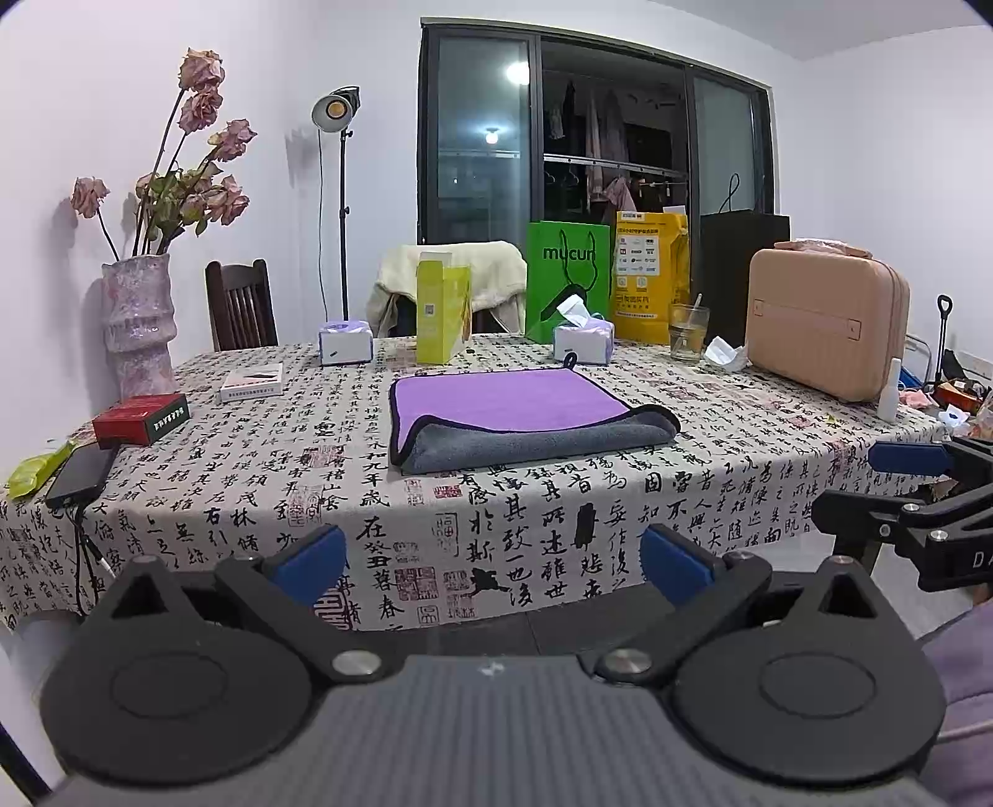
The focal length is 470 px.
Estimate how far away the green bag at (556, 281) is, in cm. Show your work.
True size ≈ 18.9 cm
Endpoints: (527, 281), (611, 281)
Apparent size = 611 − 527 = 84 px
Depth = focal length × true size / apparent size = 470 × 18.9 / 84 = 105.8 cm
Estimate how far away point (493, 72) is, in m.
2.07
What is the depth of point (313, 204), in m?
1.86
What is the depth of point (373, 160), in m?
1.98
